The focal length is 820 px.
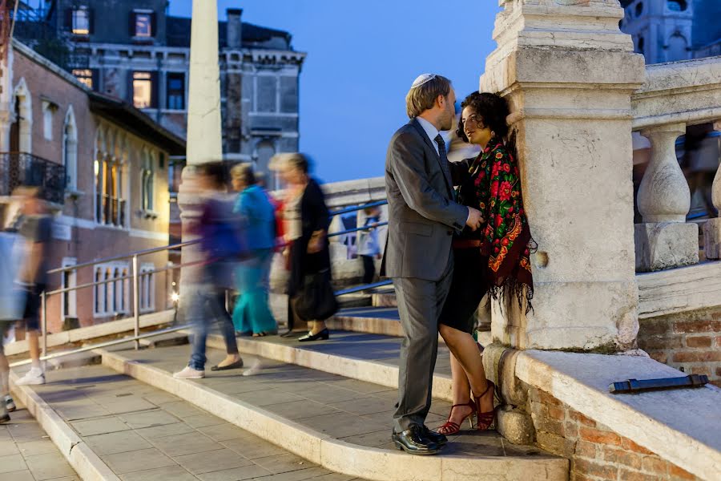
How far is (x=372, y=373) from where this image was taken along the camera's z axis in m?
5.92

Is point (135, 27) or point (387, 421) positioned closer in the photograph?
point (387, 421)

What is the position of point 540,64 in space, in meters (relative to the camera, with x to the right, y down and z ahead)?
(0.92, -0.90, 4.20)

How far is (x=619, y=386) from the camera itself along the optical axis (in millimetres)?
3650

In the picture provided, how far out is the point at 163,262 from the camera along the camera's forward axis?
34156 millimetres

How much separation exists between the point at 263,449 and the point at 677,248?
2583mm

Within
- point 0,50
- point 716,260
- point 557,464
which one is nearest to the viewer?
point 557,464

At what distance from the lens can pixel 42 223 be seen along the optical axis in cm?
732

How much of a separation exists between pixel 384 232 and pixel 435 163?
585 centimetres

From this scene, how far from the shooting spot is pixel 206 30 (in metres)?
11.9

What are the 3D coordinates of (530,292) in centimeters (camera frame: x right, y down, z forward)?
(87, 26, 421)

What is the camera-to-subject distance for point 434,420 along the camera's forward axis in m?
4.60

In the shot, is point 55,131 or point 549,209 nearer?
point 549,209

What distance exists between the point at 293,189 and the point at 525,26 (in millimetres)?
3959

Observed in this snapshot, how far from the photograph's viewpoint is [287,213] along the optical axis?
306 inches

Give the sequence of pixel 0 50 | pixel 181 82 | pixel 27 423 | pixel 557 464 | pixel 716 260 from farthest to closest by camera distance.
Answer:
1. pixel 181 82
2. pixel 0 50
3. pixel 27 423
4. pixel 716 260
5. pixel 557 464

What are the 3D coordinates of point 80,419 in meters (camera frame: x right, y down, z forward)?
(-2.02, 1.29, 5.93)

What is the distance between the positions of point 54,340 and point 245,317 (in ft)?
13.8

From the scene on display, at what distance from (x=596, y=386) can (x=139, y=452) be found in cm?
266

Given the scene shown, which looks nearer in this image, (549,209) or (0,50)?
(549,209)

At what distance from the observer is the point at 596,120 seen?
4297mm

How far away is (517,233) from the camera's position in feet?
13.6

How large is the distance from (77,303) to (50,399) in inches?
691
